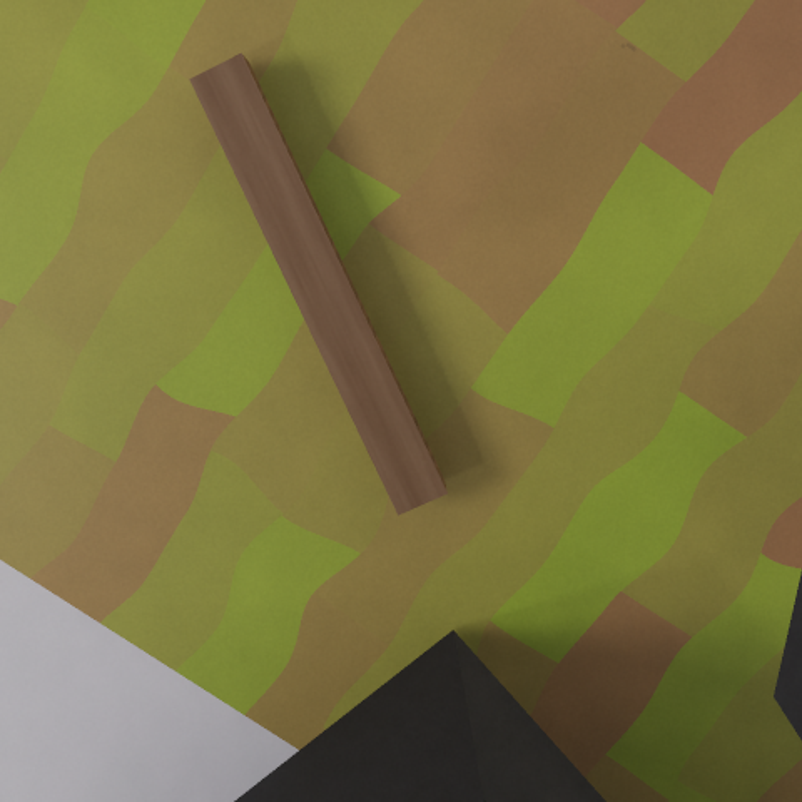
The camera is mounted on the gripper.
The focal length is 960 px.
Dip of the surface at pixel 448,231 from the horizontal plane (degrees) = 0
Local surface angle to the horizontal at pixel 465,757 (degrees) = 90
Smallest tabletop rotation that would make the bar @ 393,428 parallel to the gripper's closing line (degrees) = 64
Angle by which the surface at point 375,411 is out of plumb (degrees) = 90
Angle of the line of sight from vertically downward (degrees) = 10
